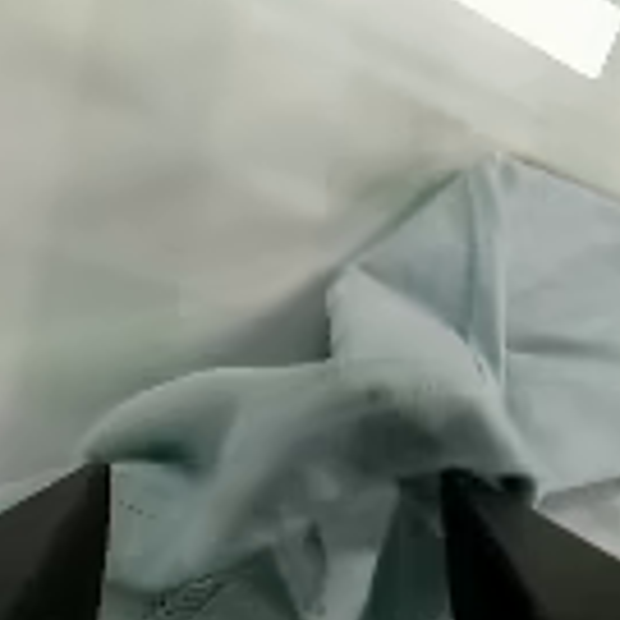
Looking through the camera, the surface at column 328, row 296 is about 314 mm away.
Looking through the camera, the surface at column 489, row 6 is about 363 mm away.
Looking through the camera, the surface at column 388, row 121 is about 334 mm away.
